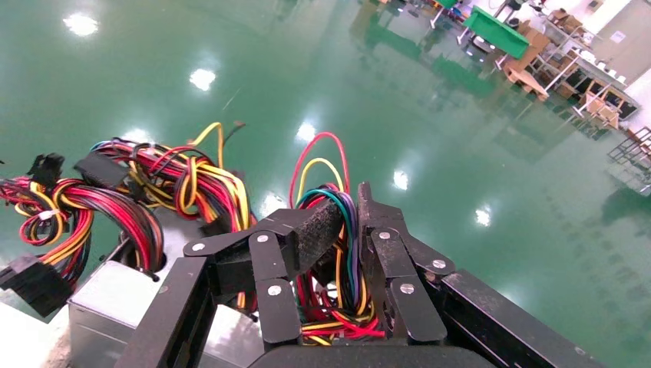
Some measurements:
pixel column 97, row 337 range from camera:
18.8 cm
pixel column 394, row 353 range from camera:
6.4 cm
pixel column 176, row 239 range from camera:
21.7 cm
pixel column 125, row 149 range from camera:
19.5 cm
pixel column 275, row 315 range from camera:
8.1 cm
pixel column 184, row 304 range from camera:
8.3 cm
